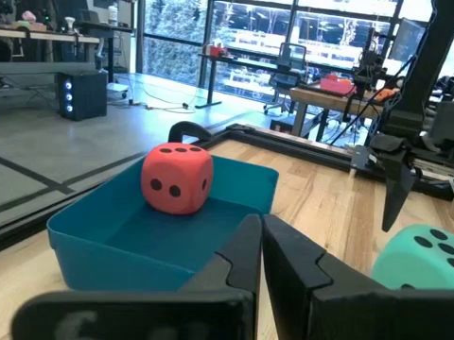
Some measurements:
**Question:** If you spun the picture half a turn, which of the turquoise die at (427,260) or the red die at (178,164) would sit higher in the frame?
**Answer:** The turquoise die

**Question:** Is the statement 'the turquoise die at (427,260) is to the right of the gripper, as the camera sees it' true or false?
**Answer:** True

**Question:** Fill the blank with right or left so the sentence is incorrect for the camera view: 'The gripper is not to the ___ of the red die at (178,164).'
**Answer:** Right

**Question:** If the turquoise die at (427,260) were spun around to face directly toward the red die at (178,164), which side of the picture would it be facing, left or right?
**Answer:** Left

